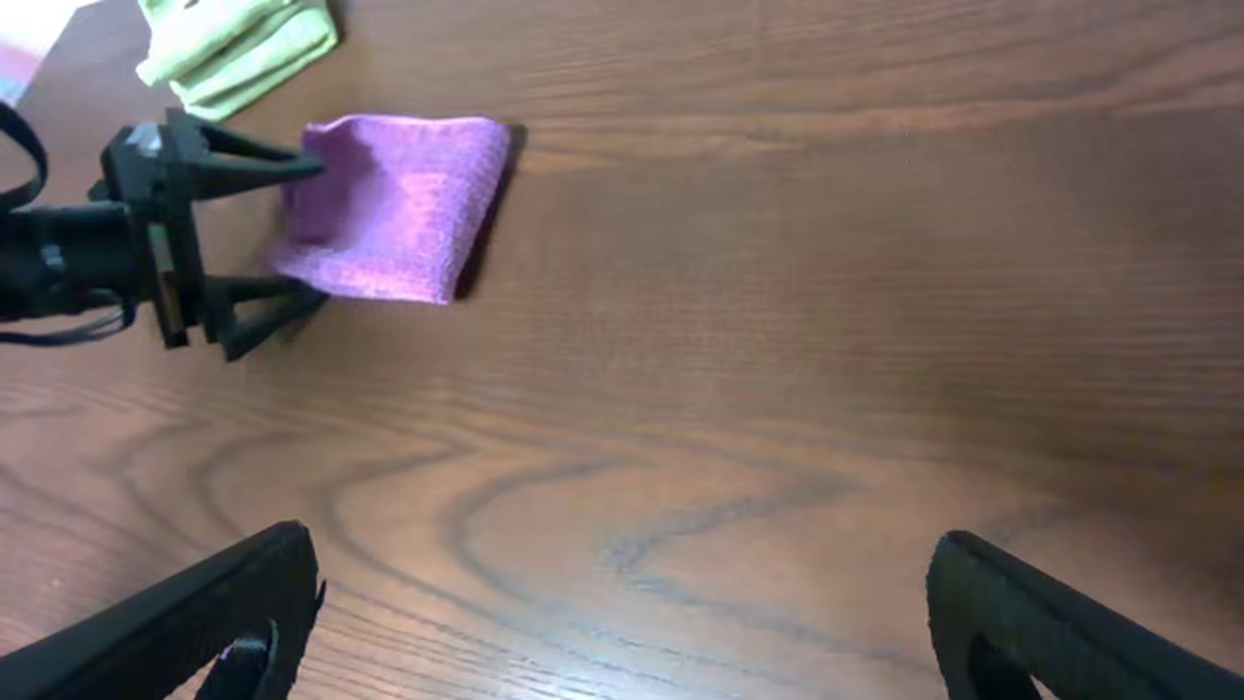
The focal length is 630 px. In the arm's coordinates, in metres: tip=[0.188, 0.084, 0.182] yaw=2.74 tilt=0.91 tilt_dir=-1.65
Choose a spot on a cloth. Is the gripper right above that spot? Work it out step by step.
Cloth: pixel (381, 216)
Going straight down, the gripper lands at: (794, 610)
Gap right in the image ≈ -0.224 m
Gap up in the image ≈ 0.225 m
Image right, in the arm's axes = (cos(yaw), sin(yaw)) = (cos(2.74), sin(2.74)) = (-0.920, 0.391)
Image up, in the arm's axes = (-sin(yaw), cos(yaw)) = (-0.391, -0.920)
Move = gap right · image right + gap up · image up = -0.224 · (-0.920, 0.391) + 0.225 · (-0.391, -0.920) = (0.118, -0.295) m
New position = tip + move = (0.188, 0.084) + (0.118, -0.295) = (0.306, -0.211) m
Distance to move = √(0.118² + (-0.295)²) = 0.318 m
Lined up (within 0.02 m)? 0.318 ≥ 0.02, so no
